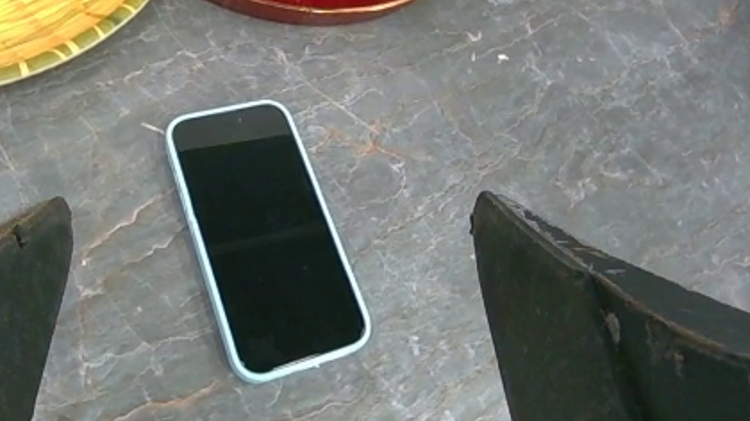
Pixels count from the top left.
The gap between the jaw tips and the phone located at (291,313) is about 0.221 meters.
